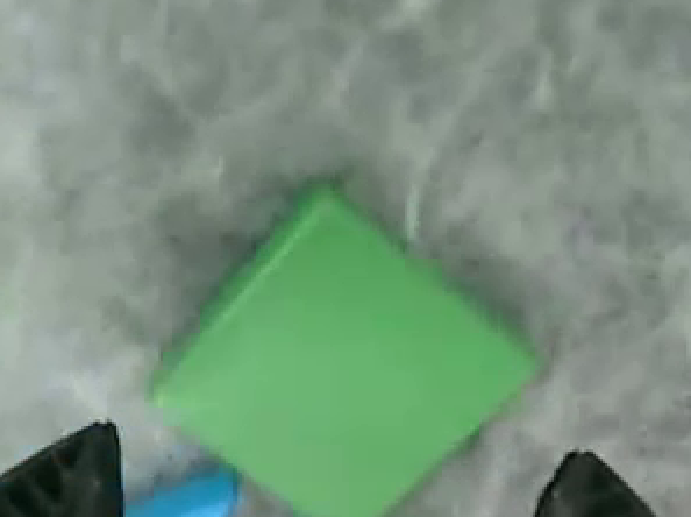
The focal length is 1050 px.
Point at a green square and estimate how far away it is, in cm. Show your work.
Position in the image: (338, 366)
Endpoints: (228, 282), (438, 459)
Span in pixels = √((438 - 228)² + (459 - 282)²) = 275 px
True span ≈ 3.7 cm
Depth = focal length × true span / span in pixels = 1050 × 3.7 / 275 = 14.1 cm
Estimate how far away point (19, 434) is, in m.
0.145
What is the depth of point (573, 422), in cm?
14.0
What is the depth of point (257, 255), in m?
0.130
